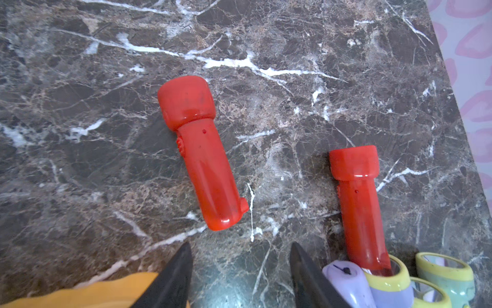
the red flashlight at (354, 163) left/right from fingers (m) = right 0.118
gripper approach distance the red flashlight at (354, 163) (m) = 0.092
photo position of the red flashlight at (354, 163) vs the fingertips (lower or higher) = higher
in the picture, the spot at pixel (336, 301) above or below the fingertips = below
